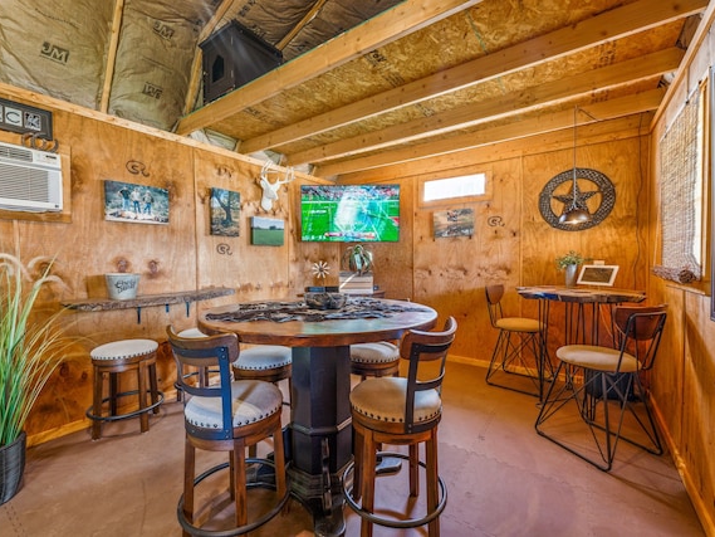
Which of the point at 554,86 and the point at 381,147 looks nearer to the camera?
the point at 554,86

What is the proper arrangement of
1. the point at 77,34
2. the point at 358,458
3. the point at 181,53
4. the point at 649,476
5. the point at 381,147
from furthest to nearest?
the point at 381,147 > the point at 181,53 > the point at 77,34 > the point at 649,476 > the point at 358,458

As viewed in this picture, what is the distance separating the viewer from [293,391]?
177 centimetres

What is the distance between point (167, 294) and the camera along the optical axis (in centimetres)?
263

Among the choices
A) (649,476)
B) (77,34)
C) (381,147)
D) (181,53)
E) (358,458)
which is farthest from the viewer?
(381,147)

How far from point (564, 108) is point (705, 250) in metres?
2.15

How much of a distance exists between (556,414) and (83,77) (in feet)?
15.1

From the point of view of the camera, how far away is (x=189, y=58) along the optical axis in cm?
290

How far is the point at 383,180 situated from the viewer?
15.3 ft

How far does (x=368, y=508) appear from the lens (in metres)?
1.31

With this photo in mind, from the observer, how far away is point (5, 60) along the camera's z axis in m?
2.09

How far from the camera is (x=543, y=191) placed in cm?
353

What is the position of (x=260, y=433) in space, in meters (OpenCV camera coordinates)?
(-0.40, 0.68, 1.33)

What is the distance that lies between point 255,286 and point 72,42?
8.37 feet

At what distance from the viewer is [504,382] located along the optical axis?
11.1 feet

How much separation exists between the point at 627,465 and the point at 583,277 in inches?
66.4

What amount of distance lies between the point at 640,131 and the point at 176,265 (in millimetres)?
4509

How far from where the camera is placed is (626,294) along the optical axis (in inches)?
103

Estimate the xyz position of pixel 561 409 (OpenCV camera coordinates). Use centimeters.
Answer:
(169, 117, 278)

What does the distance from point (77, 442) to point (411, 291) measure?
12.0 ft

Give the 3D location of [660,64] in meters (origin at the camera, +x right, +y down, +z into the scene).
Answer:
(2.05, -1.38, 2.29)

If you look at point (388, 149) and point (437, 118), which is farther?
point (388, 149)

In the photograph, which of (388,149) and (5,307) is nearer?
(5,307)
